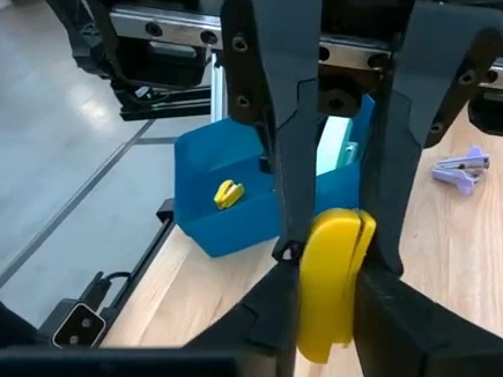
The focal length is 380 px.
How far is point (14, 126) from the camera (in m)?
3.216
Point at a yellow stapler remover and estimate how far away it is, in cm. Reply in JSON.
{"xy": [342, 233], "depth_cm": 9.4}
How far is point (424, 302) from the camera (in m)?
0.074
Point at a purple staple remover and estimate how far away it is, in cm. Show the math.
Position in the image: (458, 170)
Edge pixels: (450, 182), (475, 146)
Size in the image = √((475 − 450)² + (182 − 146)²) = 44 px
Actual size ≈ 4.8 cm
Depth = focal length × actual size ÷ size in the image = 380 × 4.8 ÷ 44 = 41.5 cm
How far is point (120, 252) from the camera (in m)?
1.743
